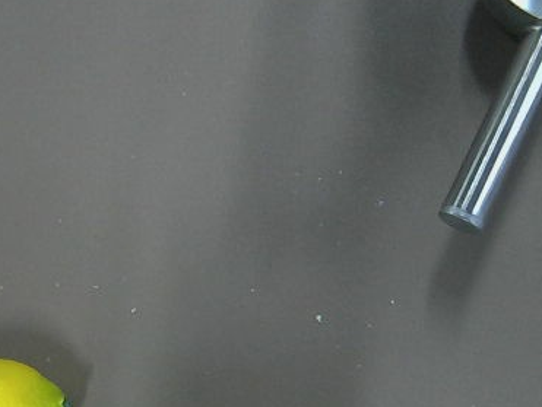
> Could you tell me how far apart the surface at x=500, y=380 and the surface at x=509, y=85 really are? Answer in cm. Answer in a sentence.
The surface at x=500, y=380 and the surface at x=509, y=85 sit about 13.8 cm from each other.
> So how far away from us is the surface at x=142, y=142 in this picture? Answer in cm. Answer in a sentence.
The surface at x=142, y=142 lies at roughly 36.6 cm from the camera.
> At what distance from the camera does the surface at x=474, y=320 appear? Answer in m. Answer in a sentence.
The camera is separated from the surface at x=474, y=320 by 0.329 m.
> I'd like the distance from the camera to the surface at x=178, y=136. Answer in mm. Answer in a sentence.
The surface at x=178, y=136 sits 364 mm from the camera.
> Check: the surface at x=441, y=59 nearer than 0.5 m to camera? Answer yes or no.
Yes.
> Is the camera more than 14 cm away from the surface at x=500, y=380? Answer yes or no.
Yes.
